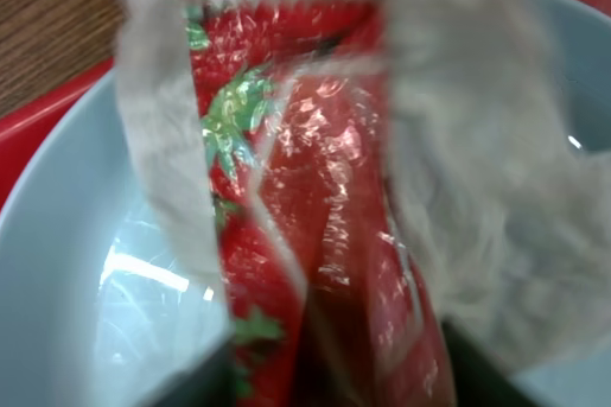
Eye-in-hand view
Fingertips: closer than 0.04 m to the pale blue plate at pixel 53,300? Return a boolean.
false
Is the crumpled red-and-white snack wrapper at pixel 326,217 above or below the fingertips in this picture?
above
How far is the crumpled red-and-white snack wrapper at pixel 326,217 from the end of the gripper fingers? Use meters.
0.039 m
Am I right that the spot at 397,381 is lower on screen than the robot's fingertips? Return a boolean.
true
